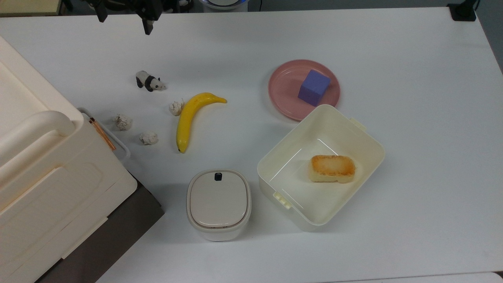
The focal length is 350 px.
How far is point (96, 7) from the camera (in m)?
0.629
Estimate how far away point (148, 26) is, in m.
0.640
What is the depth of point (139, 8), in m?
0.604
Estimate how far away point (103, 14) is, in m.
0.658
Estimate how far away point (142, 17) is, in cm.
61.4
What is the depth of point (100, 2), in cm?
63.6
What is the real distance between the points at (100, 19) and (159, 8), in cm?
12.7
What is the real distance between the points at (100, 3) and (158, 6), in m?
0.117
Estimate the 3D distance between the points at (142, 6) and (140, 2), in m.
0.015
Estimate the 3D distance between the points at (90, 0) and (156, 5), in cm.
12.3
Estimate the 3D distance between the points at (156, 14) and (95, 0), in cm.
11.1
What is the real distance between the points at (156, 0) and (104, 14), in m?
0.133
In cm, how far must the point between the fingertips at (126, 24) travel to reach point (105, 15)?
4.2
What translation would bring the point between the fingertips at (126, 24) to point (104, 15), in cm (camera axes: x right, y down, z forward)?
-4.0, -1.5, -0.3
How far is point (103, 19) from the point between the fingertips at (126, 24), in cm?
4.3
